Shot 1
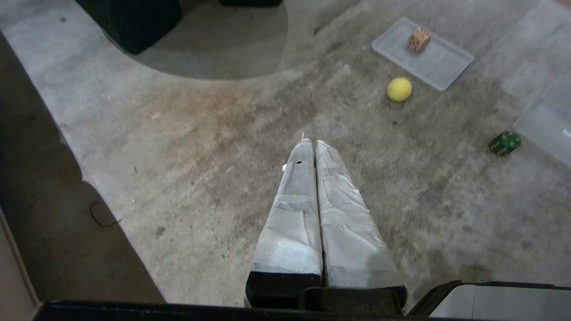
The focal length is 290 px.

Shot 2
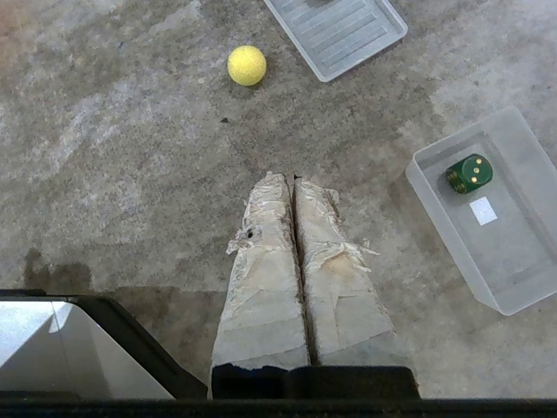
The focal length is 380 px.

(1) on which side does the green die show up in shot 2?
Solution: right
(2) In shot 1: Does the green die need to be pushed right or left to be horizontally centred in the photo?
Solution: left
